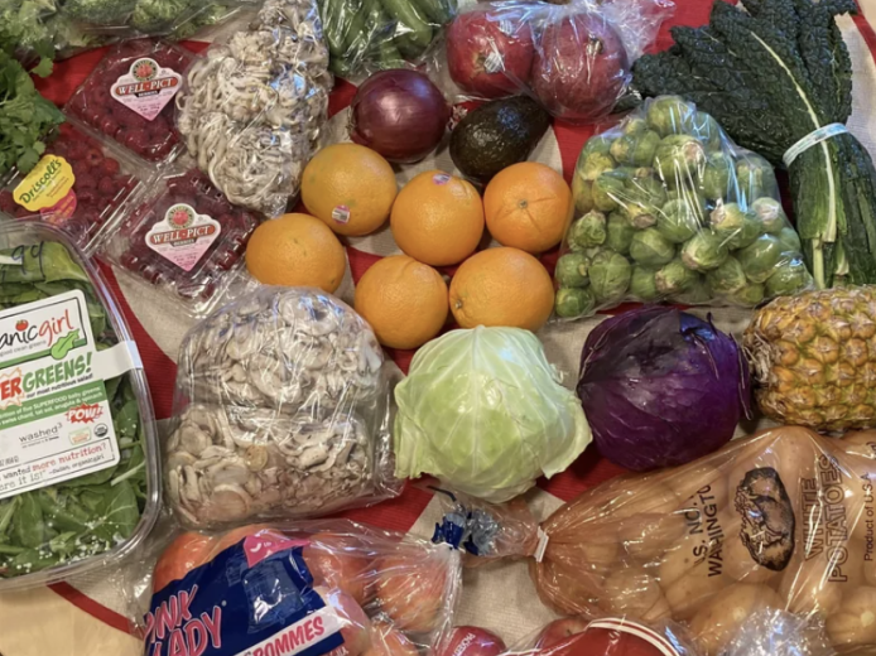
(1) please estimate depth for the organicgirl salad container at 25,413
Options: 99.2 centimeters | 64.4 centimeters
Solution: 99.2 centimeters
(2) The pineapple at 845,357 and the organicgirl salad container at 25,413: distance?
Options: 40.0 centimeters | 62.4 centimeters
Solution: 62.4 centimeters
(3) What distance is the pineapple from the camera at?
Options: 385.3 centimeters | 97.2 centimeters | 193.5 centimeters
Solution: 97.2 centimeters
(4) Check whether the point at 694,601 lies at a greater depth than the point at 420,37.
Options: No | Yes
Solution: No
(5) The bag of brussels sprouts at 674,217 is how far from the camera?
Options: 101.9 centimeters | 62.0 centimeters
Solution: 101.9 centimeters
